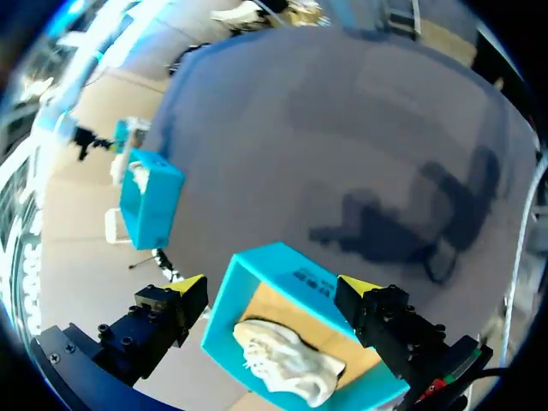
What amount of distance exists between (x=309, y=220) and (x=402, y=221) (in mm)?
181

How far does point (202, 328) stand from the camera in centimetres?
135.5

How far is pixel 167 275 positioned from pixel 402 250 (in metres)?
2.383

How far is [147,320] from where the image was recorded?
0.052 metres

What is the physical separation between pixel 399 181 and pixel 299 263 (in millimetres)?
235

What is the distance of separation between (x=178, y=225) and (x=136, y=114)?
6.944 feet

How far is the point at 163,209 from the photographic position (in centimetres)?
54.7

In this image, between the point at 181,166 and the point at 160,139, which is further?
the point at 160,139

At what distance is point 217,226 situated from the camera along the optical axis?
0.474 metres

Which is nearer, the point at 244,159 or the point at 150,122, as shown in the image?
the point at 244,159

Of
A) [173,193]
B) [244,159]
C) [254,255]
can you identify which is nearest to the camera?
[254,255]

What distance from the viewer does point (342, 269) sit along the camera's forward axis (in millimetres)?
312

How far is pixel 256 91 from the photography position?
0.428m

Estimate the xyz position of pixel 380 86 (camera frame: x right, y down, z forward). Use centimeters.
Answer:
(23.0, -26.2, 26.8)

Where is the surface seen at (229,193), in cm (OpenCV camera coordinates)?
(-11.2, -4.0, 45.4)

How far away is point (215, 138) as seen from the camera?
1.625 feet

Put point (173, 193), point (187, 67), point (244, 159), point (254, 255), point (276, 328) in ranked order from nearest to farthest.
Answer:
point (254, 255) < point (276, 328) < point (244, 159) < point (173, 193) < point (187, 67)

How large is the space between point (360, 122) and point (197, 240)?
1.738 ft

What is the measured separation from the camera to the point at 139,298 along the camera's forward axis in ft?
0.204

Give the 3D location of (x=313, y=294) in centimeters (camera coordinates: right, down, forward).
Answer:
(5.8, 12.0, 23.1)

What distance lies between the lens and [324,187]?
13.18 inches

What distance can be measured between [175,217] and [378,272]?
636 mm

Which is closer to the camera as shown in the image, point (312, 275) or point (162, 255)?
point (312, 275)
